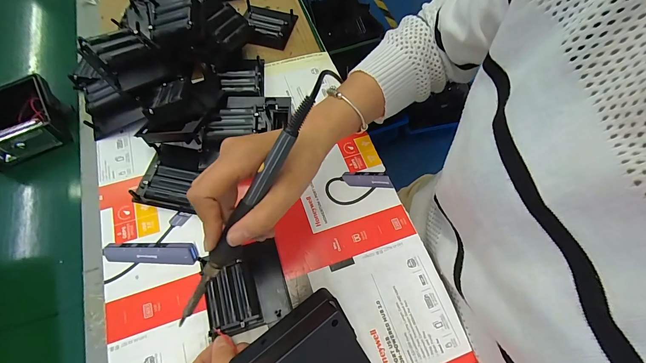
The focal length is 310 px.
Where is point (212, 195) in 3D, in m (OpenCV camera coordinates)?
(-0.078, 0.010, 0.223)

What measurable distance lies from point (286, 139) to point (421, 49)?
20.2 centimetres

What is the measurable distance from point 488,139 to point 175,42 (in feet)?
1.19

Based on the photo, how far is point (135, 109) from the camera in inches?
15.36

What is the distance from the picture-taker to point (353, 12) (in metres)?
1.10

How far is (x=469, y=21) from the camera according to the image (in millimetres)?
284

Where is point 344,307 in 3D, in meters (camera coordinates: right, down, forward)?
(0.021, 0.123, 0.307)

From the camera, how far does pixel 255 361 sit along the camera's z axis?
0.22 metres

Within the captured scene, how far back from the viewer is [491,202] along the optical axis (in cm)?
22.1

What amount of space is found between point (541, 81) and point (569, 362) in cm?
16.1

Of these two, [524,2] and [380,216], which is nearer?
[524,2]

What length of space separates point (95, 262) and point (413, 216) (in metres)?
0.37

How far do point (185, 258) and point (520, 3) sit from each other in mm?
358

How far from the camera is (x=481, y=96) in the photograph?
0.26 m

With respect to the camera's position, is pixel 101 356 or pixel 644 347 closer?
pixel 644 347

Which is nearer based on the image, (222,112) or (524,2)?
(524,2)

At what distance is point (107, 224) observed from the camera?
0.33 meters

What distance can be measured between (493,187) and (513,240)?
0.04 metres

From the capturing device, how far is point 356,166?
37.9cm

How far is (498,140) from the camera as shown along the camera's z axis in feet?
0.71

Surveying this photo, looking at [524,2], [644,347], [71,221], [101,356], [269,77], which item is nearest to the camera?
[644,347]

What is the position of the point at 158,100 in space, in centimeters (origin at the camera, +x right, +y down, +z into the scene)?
(-18.5, -9.1, 35.1)

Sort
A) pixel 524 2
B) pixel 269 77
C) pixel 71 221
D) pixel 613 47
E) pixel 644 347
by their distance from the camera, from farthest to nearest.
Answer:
pixel 269 77, pixel 71 221, pixel 524 2, pixel 613 47, pixel 644 347
